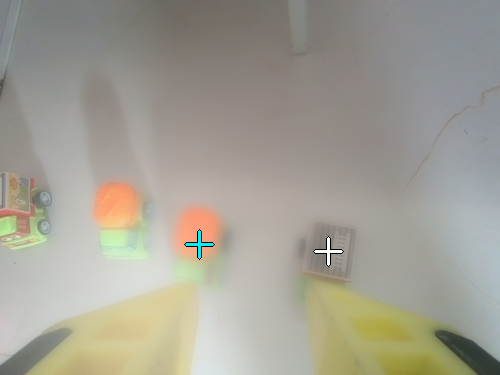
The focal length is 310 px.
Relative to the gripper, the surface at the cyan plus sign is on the left.
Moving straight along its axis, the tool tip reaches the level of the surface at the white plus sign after 0.061 m.
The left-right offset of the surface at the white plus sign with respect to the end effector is 0.040 m right.
